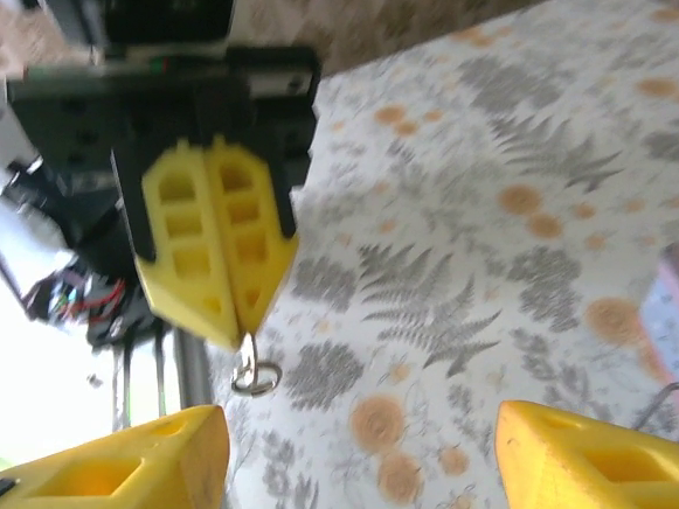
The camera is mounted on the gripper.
| depth reading for pixel x=570, y=437 | 7.2 centimeters. |
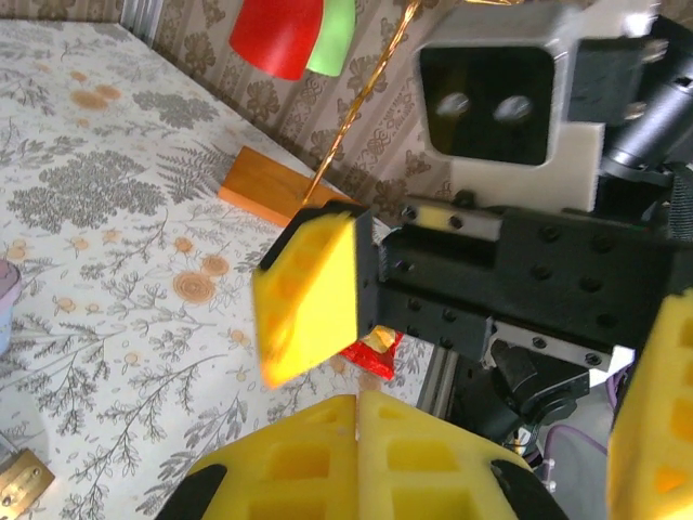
| depth reading for pixel x=292, y=277 | 14.4 centimeters. |
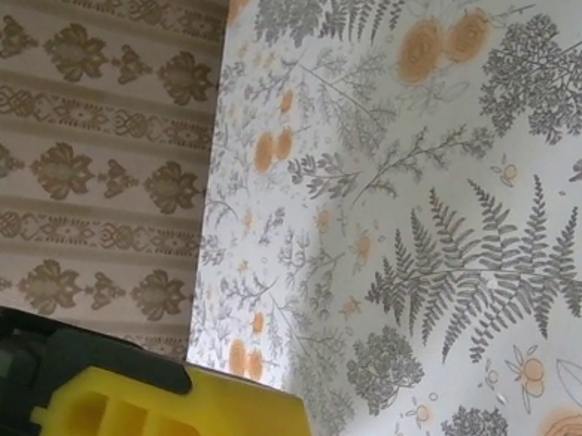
| depth reading for pixel x=162, y=332 | 75.3 centimeters. |
